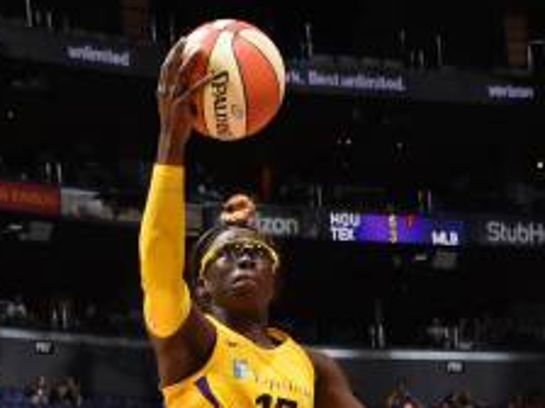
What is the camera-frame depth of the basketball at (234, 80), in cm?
656.2
